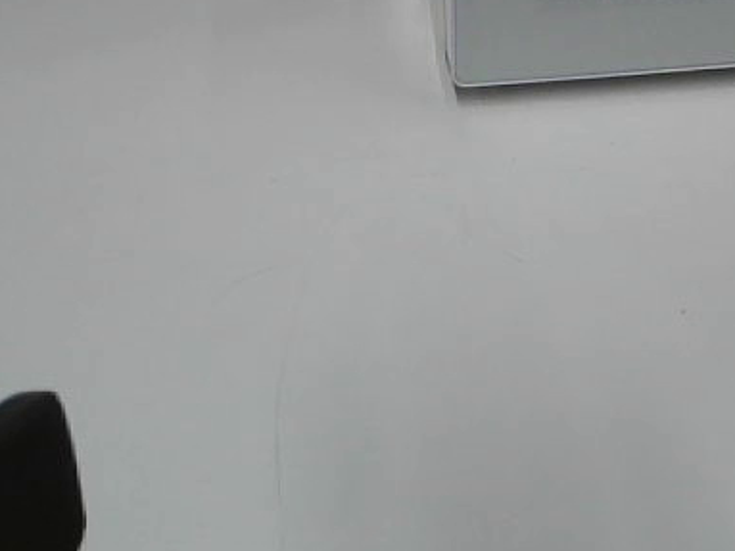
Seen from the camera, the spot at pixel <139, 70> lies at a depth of 0.583 m.
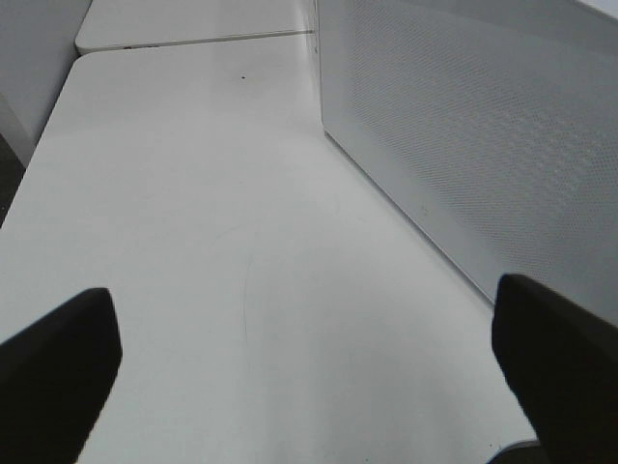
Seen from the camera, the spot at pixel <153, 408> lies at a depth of 0.353 m.
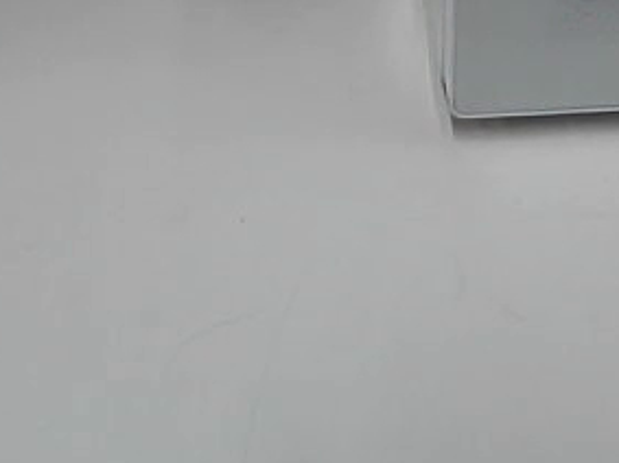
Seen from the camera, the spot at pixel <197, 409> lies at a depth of 0.439 m.
